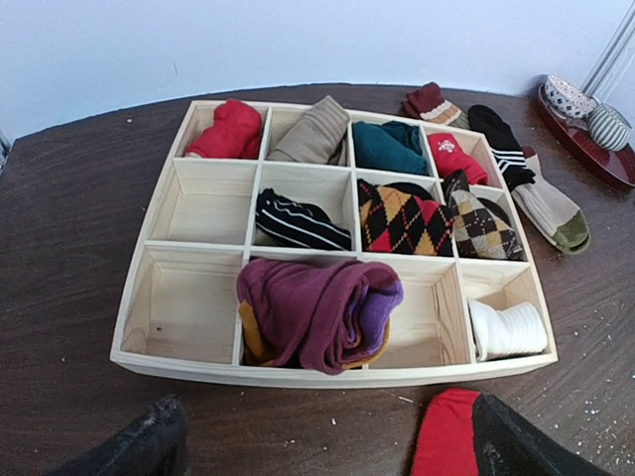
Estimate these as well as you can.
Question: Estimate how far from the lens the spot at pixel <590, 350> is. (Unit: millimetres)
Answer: 284

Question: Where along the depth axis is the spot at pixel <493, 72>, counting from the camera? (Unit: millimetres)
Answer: 513

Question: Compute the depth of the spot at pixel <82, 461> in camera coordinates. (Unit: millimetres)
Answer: 51

